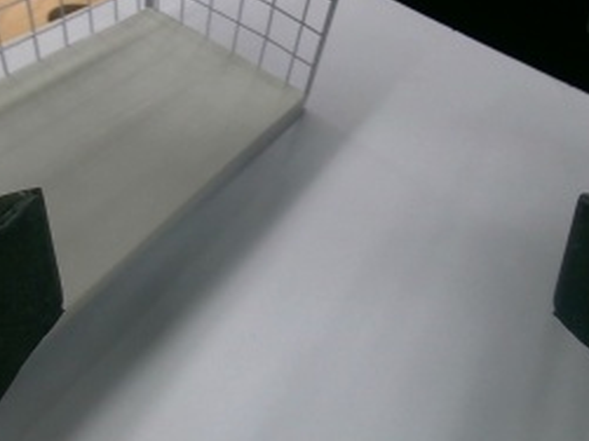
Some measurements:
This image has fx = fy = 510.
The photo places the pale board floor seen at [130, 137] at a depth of 31.0 centimetres.
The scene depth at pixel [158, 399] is 23.3 centimetres.
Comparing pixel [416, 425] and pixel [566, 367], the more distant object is pixel [566, 367].
